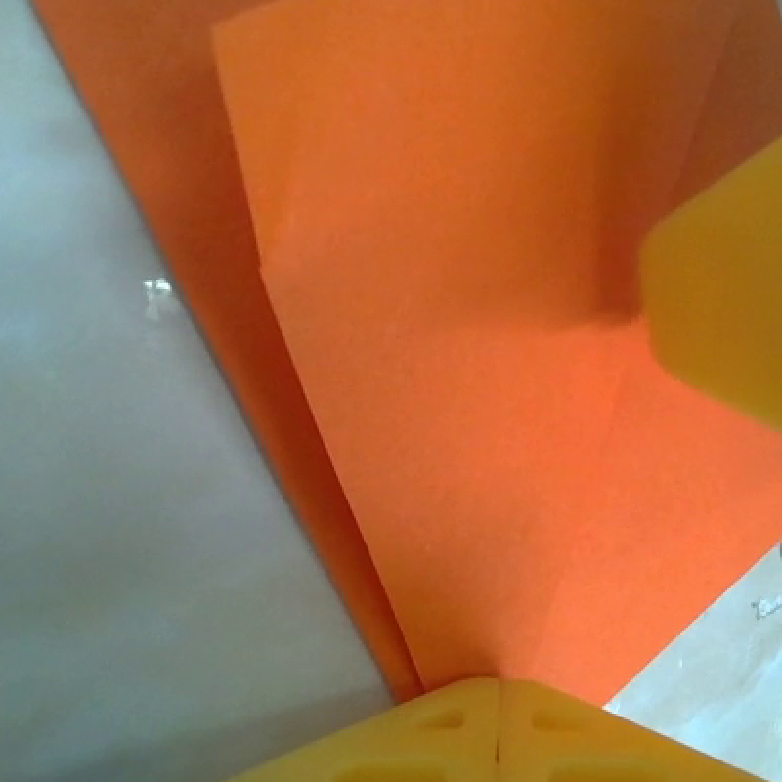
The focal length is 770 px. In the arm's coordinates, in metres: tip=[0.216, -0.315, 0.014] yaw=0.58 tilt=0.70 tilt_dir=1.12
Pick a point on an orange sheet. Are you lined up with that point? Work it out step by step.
Orange sheet: pixel (468, 139)
Spot straight below the gripper: (485, 711)
Gap right in the picture ≈ -0.003 m
Gap up in the picture ≈ 0.068 m
Picture right, in the arm's axes = (cos(yaw), sin(yaw)) = (cos(0.58), sin(0.58)) = (0.836, 0.548)
Picture up, in the arm's axes = (-sin(yaw), cos(yaw)) = (-0.548, 0.836)
Move = gap right × picture right + gap up × picture up = -0.003 × (0.836, 0.548) + 0.068 × (-0.548, 0.836) = (-0.040, 0.055) m
New position = tip + move = (0.216, -0.315) + (-0.040, 0.055) = (0.176, -0.260) m
Distance to move = √((-0.040)² + 0.055²) = 0.068 m
Lined up (within 0.02 m)? 0.068 ≥ 0.02, so no
